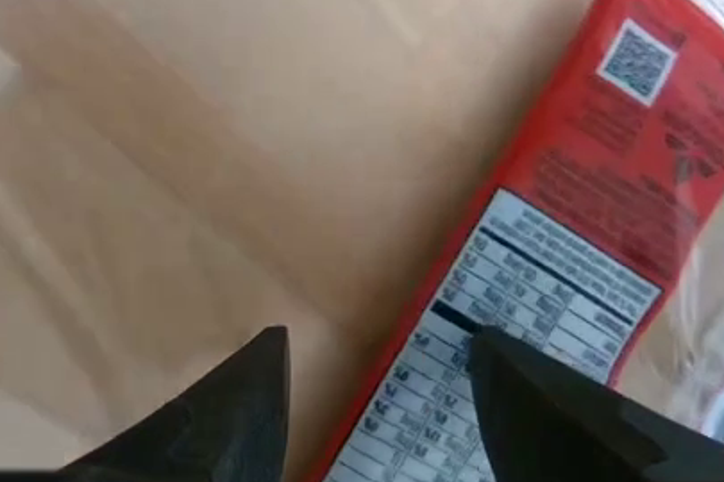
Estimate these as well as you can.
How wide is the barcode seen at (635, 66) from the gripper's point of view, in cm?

about 1.1 cm

